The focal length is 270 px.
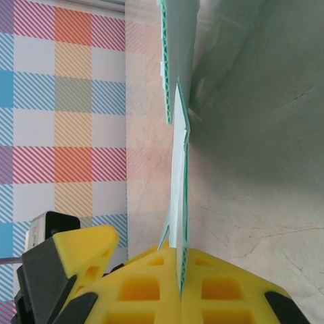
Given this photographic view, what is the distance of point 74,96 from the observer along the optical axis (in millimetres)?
671

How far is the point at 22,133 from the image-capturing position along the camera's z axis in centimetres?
62.9

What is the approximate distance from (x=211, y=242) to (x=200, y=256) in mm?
193

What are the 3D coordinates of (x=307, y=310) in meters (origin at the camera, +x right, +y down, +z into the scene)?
(0.088, 0.090, 0.154)

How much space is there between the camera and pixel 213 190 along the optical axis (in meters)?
0.259

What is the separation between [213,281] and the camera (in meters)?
0.069

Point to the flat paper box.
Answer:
[180,156]

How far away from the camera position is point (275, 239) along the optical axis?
17.9 centimetres

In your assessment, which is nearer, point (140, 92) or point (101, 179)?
point (140, 92)

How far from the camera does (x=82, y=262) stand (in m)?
0.160

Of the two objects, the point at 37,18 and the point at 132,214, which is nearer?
the point at 132,214

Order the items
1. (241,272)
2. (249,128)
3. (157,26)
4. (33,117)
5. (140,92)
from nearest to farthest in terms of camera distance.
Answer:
(241,272) → (249,128) → (157,26) → (140,92) → (33,117)

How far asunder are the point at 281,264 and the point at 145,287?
0.138 meters

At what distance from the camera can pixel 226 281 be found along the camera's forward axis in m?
0.069

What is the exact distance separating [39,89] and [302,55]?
627 mm

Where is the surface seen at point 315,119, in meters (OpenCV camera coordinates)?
(0.089, -0.025, 0.150)

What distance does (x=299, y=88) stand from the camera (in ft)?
0.526

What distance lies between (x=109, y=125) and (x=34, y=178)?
22.1 centimetres
